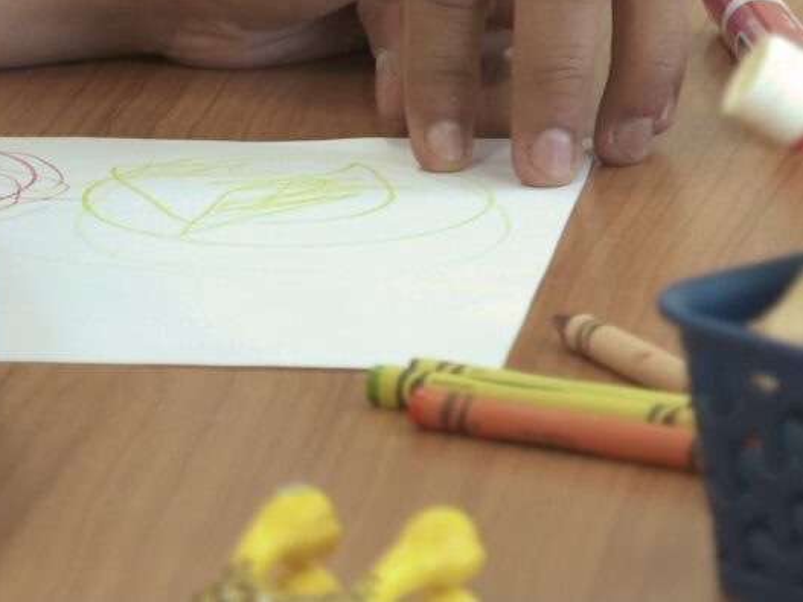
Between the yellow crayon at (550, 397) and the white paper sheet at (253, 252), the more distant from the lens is the white paper sheet.
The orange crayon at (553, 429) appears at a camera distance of 73.5 cm.
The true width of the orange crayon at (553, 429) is 0.9 cm.
